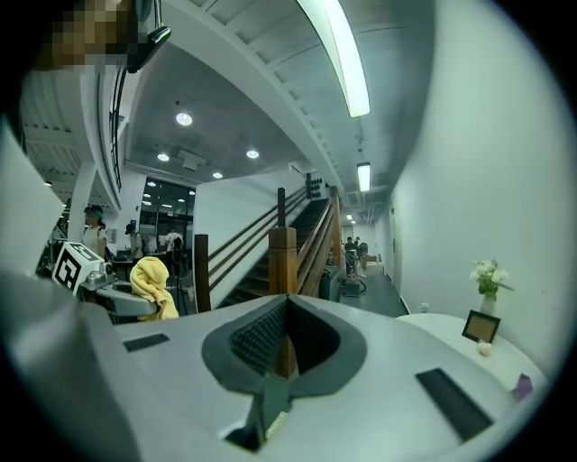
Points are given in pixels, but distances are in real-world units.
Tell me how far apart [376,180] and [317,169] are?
64.59 inches

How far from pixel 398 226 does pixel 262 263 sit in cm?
280.6

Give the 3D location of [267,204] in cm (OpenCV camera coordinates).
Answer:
(-51.3, -55.2, 300.9)

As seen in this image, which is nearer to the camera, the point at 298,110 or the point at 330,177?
the point at 298,110

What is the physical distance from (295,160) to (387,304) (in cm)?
566.2

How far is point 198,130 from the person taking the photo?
10.899ft

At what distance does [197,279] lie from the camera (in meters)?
1.59

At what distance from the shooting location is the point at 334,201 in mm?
2694

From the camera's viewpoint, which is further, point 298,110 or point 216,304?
point 216,304

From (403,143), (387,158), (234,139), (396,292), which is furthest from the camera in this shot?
(234,139)

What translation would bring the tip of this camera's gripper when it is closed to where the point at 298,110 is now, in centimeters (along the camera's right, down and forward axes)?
(9.3, -123.6, 101.1)

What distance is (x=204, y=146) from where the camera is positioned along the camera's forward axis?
13.438 feet

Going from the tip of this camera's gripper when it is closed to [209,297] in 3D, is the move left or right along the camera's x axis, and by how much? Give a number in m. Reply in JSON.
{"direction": "left", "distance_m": 1.118}

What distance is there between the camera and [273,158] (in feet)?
17.01

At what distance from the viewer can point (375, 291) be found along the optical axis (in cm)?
252.5

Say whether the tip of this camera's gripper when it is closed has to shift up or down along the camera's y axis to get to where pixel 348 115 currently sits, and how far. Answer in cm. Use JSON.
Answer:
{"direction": "up", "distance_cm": 135.7}

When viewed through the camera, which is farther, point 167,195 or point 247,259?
point 167,195

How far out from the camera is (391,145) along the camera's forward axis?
1.64m

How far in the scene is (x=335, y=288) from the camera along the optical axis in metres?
2.07

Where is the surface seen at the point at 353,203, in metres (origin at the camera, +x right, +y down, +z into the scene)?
(1.987, -0.801, 4.029)

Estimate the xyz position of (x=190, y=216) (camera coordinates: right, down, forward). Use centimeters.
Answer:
(-502.8, -65.6, 603.3)

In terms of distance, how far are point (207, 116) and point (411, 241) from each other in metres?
5.48

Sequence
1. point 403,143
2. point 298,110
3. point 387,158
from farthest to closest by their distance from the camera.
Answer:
point 387,158
point 403,143
point 298,110

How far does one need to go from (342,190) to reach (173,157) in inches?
251.75

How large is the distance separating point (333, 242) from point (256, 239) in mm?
1505

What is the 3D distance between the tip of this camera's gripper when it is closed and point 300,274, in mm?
1207

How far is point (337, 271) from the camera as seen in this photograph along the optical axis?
217.1cm
